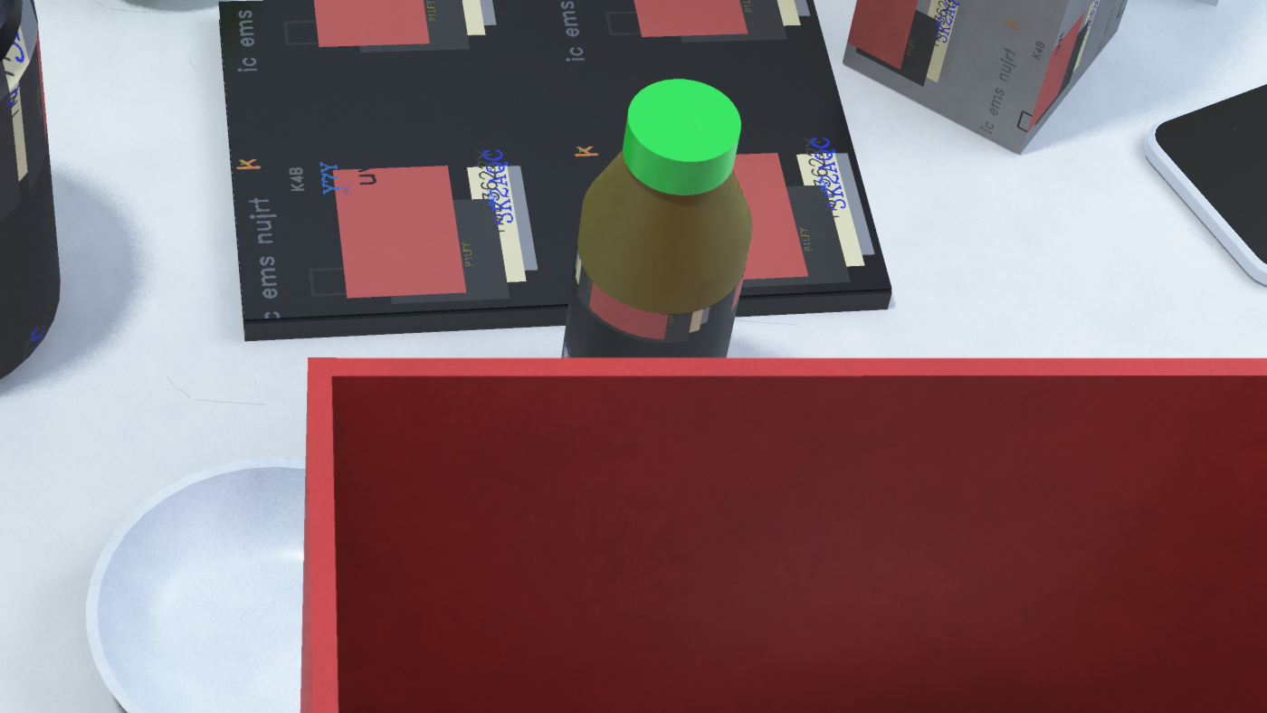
[request] Say the depth of the bottle located at x=662, y=233. (Unit: mm) Roughly is fine. Leave out the unit.
[reply] 722
[request] Work out which of the book located at x=502, y=150 and the surface at x=1052, y=453 is closer to the camera.
[reply] surface at x=1052, y=453
[request] Let me know the depth of the surface at x=317, y=101. (Unit: mm) Roughly is fine. Leave out the unit.
[reply] 867
